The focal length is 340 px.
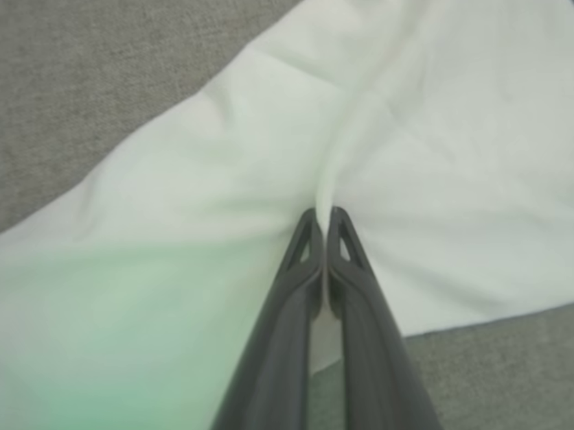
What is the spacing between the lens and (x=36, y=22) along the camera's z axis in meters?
0.100

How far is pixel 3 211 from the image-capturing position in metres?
0.099

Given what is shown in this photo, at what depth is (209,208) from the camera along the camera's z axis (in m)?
0.096

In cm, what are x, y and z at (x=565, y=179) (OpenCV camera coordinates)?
(8.5, -1.1, 9.4)

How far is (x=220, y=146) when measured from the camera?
96mm

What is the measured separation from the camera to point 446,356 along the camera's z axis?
94 millimetres

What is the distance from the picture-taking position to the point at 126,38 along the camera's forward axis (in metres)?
0.099

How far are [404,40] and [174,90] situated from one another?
0.229ft

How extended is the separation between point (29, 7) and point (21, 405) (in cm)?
11.6

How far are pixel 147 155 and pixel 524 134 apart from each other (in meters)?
0.112

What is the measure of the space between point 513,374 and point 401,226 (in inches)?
2.10

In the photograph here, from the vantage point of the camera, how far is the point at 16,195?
0.099m

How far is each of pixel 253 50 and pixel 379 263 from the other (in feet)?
0.239

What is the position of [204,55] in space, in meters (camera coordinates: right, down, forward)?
(-0.025, -0.048, 0.099)

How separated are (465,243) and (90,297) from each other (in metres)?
0.107

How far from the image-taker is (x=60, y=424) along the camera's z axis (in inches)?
3.85

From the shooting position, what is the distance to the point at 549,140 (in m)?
0.094

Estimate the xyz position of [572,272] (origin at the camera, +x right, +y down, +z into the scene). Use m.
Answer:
(0.086, 0.018, 0.094)
